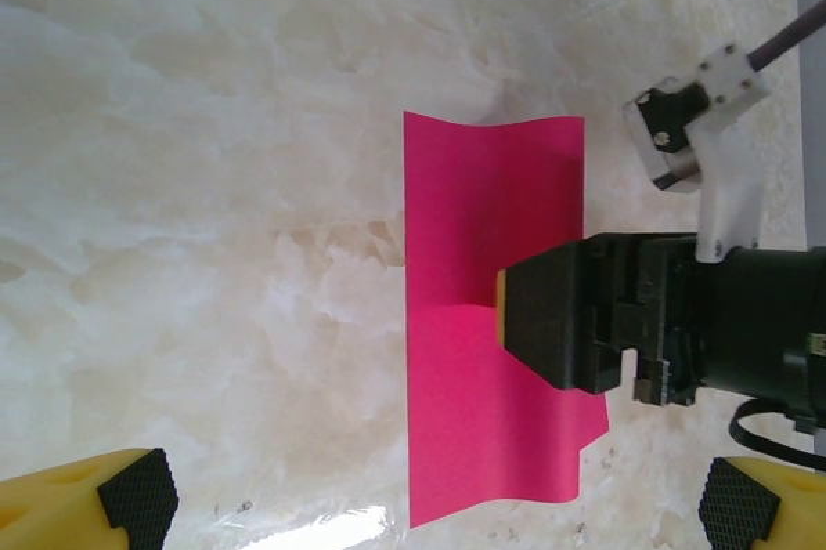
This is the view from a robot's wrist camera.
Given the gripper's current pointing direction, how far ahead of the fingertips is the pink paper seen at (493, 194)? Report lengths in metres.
about 0.208 m
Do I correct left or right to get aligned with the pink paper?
right
